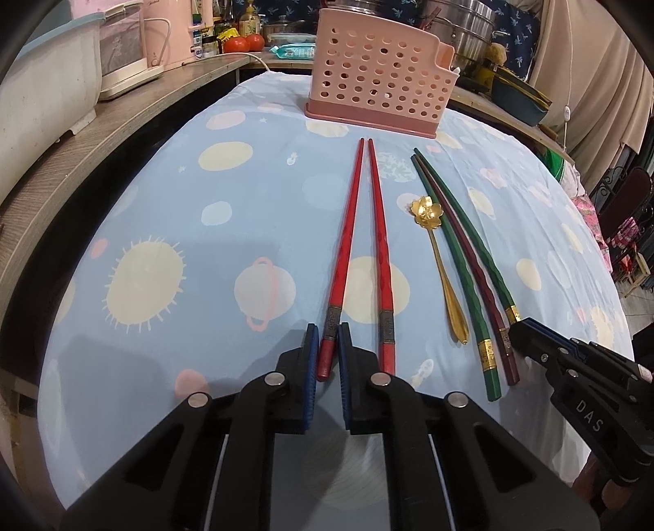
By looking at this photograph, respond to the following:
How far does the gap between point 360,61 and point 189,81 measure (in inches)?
10.07

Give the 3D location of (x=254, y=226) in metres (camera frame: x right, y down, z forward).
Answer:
(-0.049, -0.026, 0.163)

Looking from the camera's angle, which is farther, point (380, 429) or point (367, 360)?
point (367, 360)

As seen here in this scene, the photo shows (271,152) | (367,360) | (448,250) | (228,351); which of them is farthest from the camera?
(271,152)

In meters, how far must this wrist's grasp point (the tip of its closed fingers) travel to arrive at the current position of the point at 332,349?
0.012

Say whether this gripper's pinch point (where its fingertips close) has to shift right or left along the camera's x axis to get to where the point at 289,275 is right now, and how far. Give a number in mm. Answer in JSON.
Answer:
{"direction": "left", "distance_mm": 22}

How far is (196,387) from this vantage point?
0.102m

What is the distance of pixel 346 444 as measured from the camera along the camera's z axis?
0.097 metres

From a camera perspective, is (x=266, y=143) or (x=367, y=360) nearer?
(x=367, y=360)

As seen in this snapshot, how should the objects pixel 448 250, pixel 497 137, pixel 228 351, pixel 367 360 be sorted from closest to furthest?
pixel 367 360 → pixel 228 351 → pixel 448 250 → pixel 497 137

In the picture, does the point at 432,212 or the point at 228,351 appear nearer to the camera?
the point at 228,351

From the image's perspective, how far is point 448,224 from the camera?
0.618 feet

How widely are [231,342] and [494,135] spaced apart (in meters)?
0.582

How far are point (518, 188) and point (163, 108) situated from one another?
487 millimetres

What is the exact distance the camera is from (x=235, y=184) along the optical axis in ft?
0.606

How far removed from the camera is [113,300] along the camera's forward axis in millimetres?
117

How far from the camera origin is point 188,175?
187 millimetres

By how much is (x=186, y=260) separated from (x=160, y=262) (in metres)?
0.020

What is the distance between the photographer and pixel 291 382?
78 mm

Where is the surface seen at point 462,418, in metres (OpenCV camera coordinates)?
(0.038, 0.043, 0.053)

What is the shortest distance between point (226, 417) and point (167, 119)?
14.35 inches

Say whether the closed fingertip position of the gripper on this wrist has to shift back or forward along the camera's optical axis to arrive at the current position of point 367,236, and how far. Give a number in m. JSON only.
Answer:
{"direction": "forward", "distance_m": 0.040}

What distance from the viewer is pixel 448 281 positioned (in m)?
0.158

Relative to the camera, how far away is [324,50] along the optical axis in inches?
8.05

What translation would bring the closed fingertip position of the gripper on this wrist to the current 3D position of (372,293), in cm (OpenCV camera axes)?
(2.7, -1.8, 1.5)

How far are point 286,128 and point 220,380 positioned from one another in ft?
0.816

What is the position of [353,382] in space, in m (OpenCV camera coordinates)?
(0.009, 0.039, 0.078)
